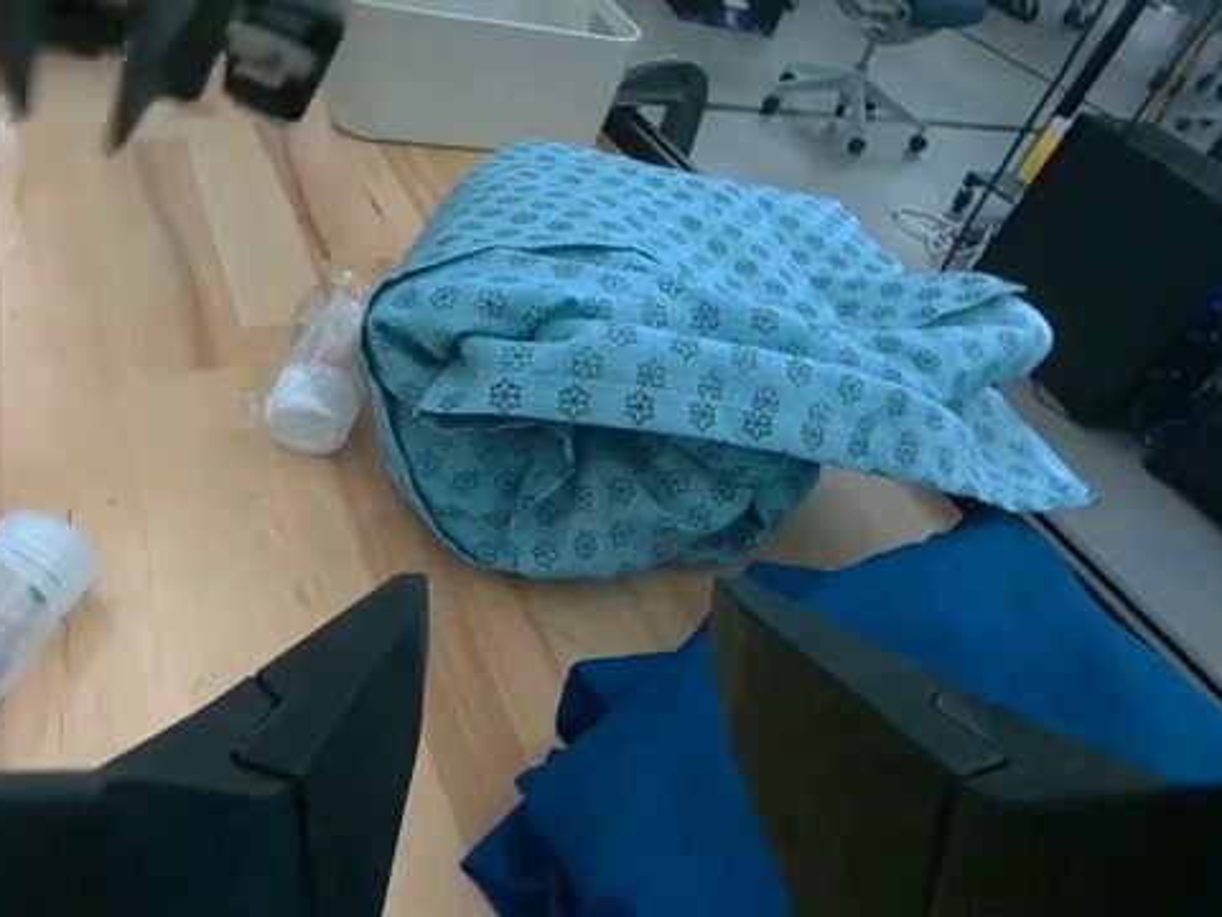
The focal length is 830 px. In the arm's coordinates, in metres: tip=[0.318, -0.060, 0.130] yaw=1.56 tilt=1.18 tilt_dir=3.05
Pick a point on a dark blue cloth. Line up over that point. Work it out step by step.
Dark blue cloth: at (630, 839)
Where the gripper would land: below the image
Error right in the image ≈ 0.041 m
Error up in the image ≈ 0.014 m
Image right, in the arm's axes = (cos(yaw), sin(yaw)) = (cos(1.56), sin(1.56)) = (0.011, 1.000)
Image up, in the arm's axes = (-sin(yaw), cos(yaw)) = (-1.000, 0.011)
Move = error right × image right + error up × image up = 0.041 × (0.011, 1.000) + 0.014 × (-1.000, 0.011) = (-0.014, 0.041) m
New position = tip + move = (0.318, -0.060) + (-0.014, 0.041) = (0.304, -0.019) m
Distance to move = √((-0.014)² + 0.041²) = 0.043 m
Lined up already (within 0.02 m)? 0.043 ≥ 0.02, so no
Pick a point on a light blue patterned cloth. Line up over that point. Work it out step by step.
Light blue patterned cloth: at (653, 342)
Where the gripper would land: below the image
Error right in the image ≈ 0.039 m
Error up in the image ≈ 0.125 m
Image right, in the arm's axes = (cos(yaw), sin(yaw)) = (cos(1.56), sin(1.56)) = (0.011, 1.000)
Image up, in the arm's axes = (-sin(yaw), cos(yaw)) = (-1.000, 0.011)
Move = error right × image right + error up × image up = 0.039 × (0.011, 1.000) + 0.125 × (-1.000, 0.011) = (-0.125, 0.040) m
New position = tip + move = (0.318, -0.060) + (-0.125, 0.040) = (0.193, -0.020) m
Distance to move = √((-0.125)² + 0.040²) = 0.131 m
Lined up already (within 0.02 m)? 0.131 ≥ 0.02, so no
